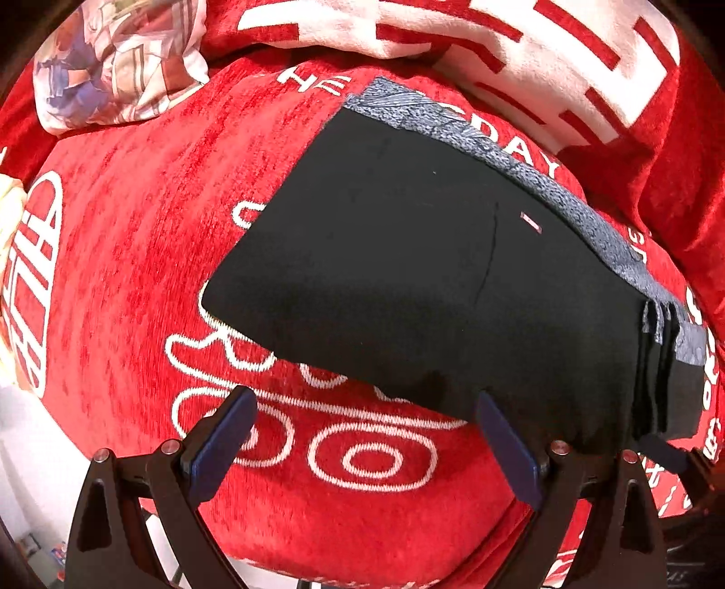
Q: Compute the norm of the vector from point x=247, y=312 to point x=255, y=498.
A. 121 mm
B. 207 mm
A: A
Q: At what distance from the camera does point x=237, y=302 appear?
A. 264 mm
B. 125 mm
C. 59 mm
A: B
Q: What distance is point x=247, y=312 from the camera at?
A. 125 mm
B. 70 mm
A: A
Q: Can you measure point x=527, y=304 to point x=282, y=257?
A. 146 mm
B. 72 mm
A: A
